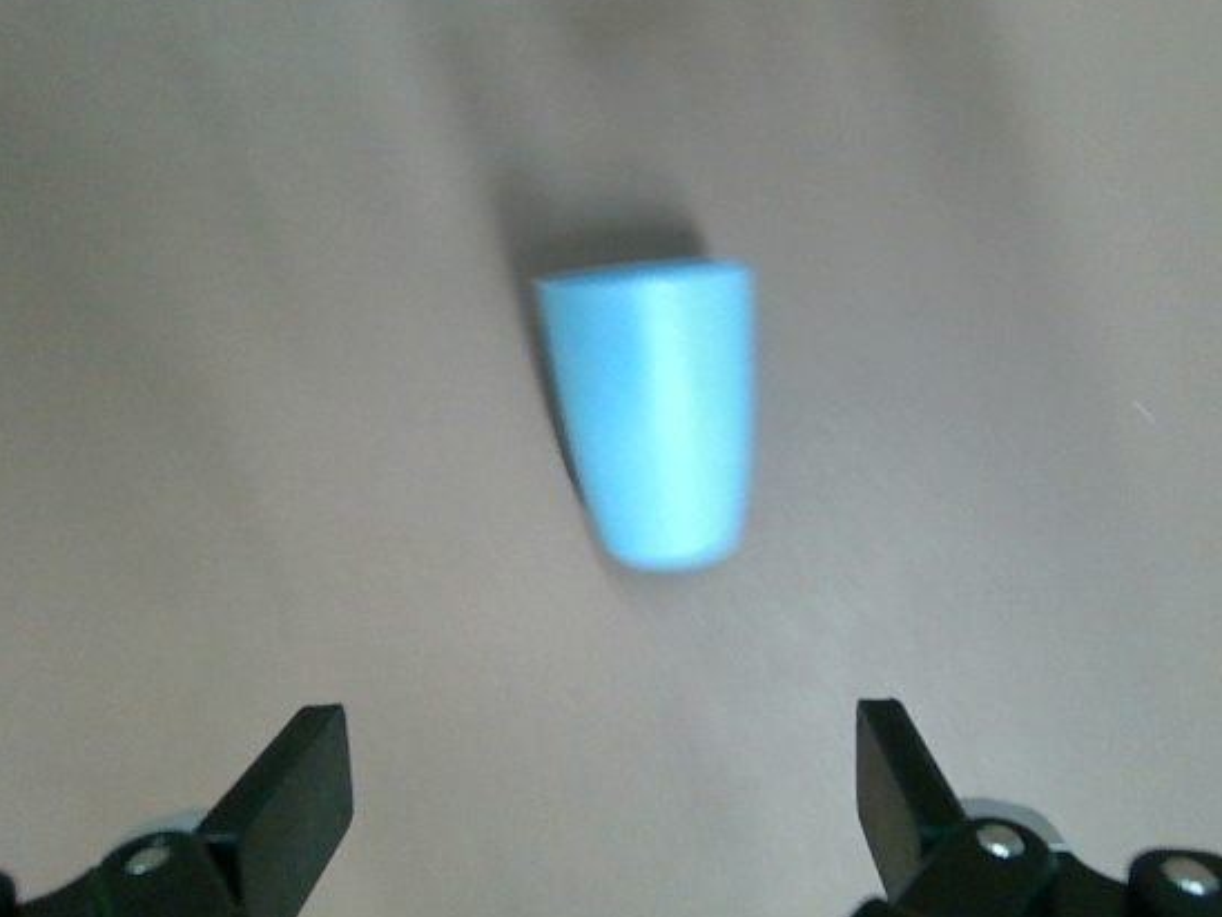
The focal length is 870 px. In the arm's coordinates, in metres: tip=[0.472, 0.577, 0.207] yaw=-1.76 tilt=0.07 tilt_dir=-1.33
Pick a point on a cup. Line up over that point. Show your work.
Cup: pixel (650, 409)
Spot straight below the gripper: (601, 518)
Error right in the image ≈ 0.018 m
Error up in the image ≈ 0.044 m
Image right, in the arm's axes = (cos(yaw), sin(yaw)) = (cos(-1.76), sin(-1.76)) = (-0.188, -0.982)
Image up, in the arm's axes = (-sin(yaw), cos(yaw)) = (0.982, -0.188)
Move = error right × image right + error up × image up = 0.018 × (-0.188, -0.982) + 0.044 × (0.982, -0.188) = (0.040, -0.026) m
Target = tip + move = (0.472, 0.577) + (0.040, -0.026) = (0.512, 0.551) m
Distance to move = √(0.040² + (-0.026)²) = 0.048 m
Lined up already (within 0.02 m)? 0.048 ≥ 0.02, so no
